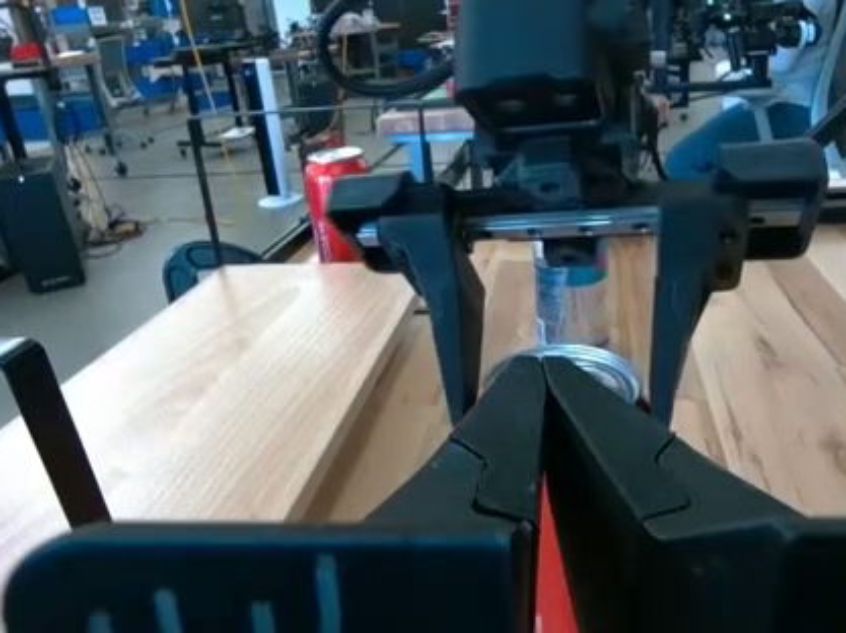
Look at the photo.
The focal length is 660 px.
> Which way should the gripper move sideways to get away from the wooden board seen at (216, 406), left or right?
Right.
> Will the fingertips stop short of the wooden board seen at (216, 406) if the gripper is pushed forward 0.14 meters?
Yes.
